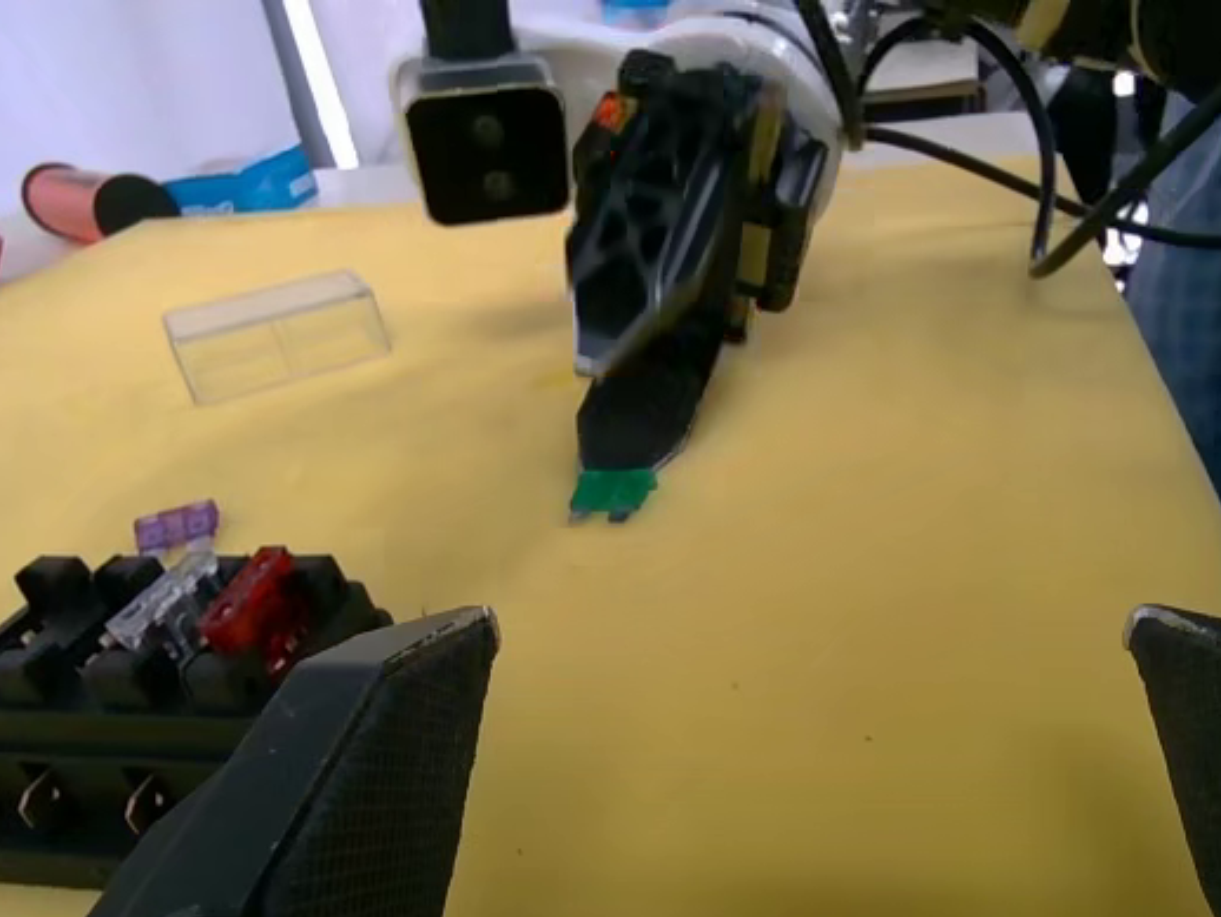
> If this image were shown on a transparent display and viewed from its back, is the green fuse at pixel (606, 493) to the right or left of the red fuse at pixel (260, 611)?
Left.
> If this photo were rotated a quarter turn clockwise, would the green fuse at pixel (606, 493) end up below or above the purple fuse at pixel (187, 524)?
Below.
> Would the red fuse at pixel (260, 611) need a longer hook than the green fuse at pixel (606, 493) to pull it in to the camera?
No.
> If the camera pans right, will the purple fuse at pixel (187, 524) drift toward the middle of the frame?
No.
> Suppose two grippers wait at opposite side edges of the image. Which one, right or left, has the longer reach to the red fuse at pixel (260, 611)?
Right.
